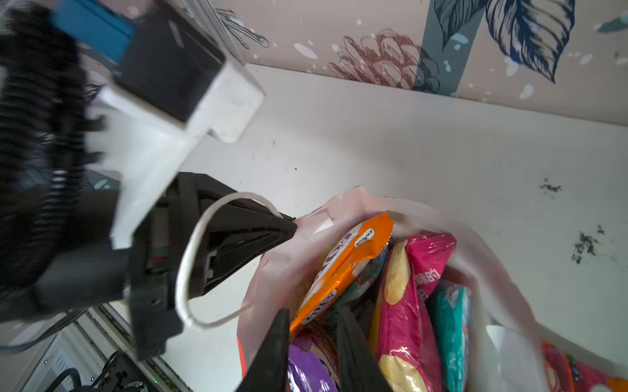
One statement says the bag at 504,369 is right of the image centre; another says it is left. Which should be accepted, the second or the first? Return JSON.
Answer: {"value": "the first"}
Pulling the bag at 504,369 toward the side edge of the photo it's closest to: right or left? Return JSON.
Answer: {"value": "right"}
